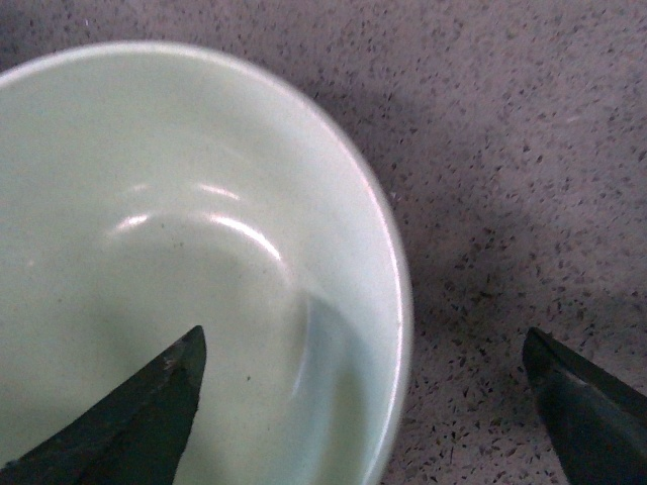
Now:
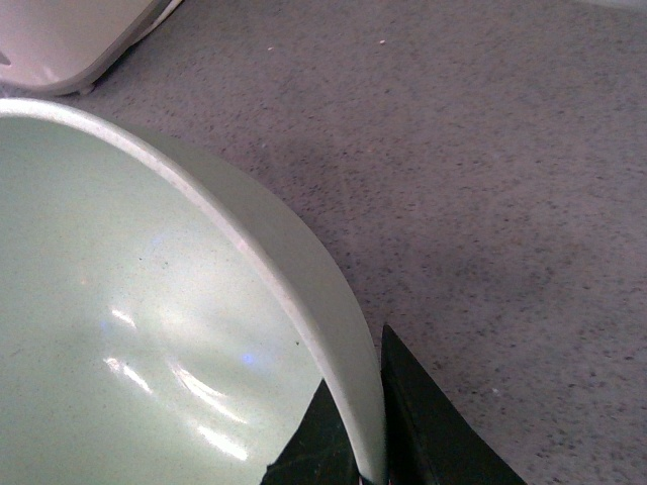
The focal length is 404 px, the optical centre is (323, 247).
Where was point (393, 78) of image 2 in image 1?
out of view
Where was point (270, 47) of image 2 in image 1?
out of view
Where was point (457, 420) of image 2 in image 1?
on the gripper
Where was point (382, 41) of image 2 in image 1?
out of view
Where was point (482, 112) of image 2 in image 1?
out of view
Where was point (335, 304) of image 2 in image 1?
moved
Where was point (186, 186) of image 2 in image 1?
moved
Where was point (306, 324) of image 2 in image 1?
moved
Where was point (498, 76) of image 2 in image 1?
out of view
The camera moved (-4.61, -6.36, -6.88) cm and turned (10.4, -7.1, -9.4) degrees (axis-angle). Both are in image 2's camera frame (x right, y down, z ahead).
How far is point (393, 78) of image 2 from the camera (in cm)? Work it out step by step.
Match in image 1: out of view, so can't triangulate
Estimated depth ≈ 30.1 cm
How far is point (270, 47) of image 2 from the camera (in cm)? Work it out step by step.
Match in image 1: out of view, so can't triangulate
Estimated depth ≈ 33.4 cm
